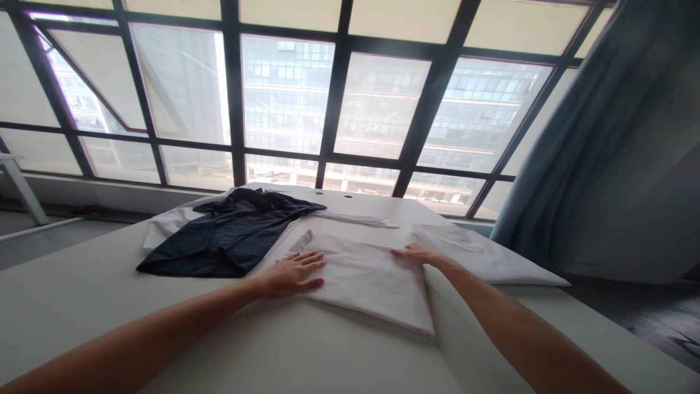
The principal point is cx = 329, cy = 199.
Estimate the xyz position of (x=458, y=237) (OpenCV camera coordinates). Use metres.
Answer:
(0.475, 0.187, 0.644)

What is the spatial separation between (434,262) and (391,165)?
4.710 ft

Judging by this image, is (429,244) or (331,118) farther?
(331,118)

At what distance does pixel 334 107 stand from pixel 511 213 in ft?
6.617

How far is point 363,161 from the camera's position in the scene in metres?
1.639

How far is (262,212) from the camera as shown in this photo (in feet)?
2.350

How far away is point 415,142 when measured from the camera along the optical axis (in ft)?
5.098

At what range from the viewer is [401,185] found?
1792mm

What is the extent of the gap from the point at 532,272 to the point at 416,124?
1533 mm

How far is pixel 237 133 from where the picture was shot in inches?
62.00

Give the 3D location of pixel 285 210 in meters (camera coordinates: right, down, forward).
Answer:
(-0.186, 0.066, 0.744)

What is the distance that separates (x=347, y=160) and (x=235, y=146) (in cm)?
104.9

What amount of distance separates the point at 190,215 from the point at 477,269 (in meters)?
0.915

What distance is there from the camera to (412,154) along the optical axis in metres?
1.598

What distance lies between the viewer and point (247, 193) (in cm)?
83.4

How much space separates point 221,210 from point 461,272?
30.25 inches

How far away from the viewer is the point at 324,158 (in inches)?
62.26

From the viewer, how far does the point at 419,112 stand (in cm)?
147.8

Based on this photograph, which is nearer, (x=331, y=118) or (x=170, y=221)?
(x=170, y=221)

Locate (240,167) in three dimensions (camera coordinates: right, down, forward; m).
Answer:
(-0.910, -0.425, 1.789)
